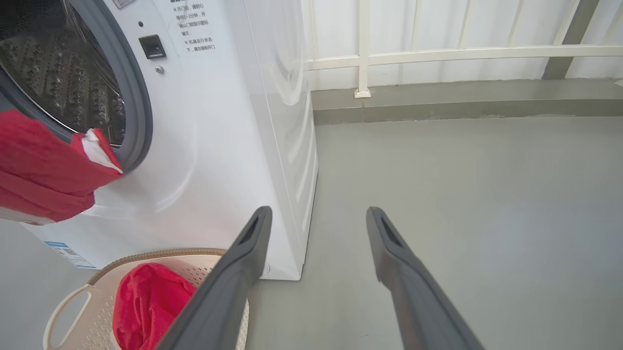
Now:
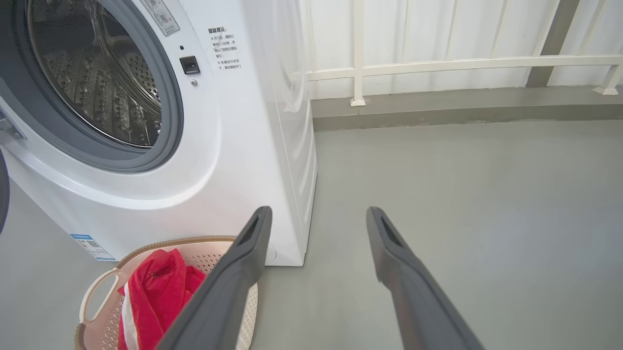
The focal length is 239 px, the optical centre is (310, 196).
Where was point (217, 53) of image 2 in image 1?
[183, 30]
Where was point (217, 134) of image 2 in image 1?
[193, 133]
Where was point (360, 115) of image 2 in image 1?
[365, 107]
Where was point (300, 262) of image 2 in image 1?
[296, 276]
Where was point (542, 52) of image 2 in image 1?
[564, 41]
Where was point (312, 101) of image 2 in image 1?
[313, 92]
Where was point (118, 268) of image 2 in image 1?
[90, 284]
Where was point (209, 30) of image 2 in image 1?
[171, 0]
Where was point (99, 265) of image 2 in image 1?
[78, 273]
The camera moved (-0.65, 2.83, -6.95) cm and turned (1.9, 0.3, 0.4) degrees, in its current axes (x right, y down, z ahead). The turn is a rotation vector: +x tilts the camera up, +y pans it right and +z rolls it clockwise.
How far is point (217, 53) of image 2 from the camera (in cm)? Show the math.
In image 1: (183, 30)
Lens distortion: small
With the camera's turn undone = (183, 30) rotated by (-1.9, -0.3, -0.4) degrees = (183, 42)
Shift in x = 183 − 217 = -34 px
Pixels from centre = 183 − 310 = -127 px
Depth = (focal length × move right − pixels from centre × move ahead) ÷ shift = (239 × (-0.65) − (-127) × (-6.95)) ÷ (-34) = (-155.35 − 882.65) ÷ (-34) = -1038 ÷ (-34) = 30.5 cm
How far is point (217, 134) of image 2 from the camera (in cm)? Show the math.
In image 1: (193, 133)
Lens distortion: small
With the camera's turn undone = (193, 133) rotated by (-1.9, -0.3, -0.4) degrees = (192, 142)
Shift in x = 192 − 217 = -25 px
Pixels from centre = 192 − 310 = -118 px
Depth = (focal length × move right − pixels from centre × move ahead) ÷ shift = (239 × (-0.65) − (-118) × (-6.95)) ÷ (-25) = (-155.35 − 820.1) ÷ (-25) = -975.45 ÷ (-25) = 39.0 cm
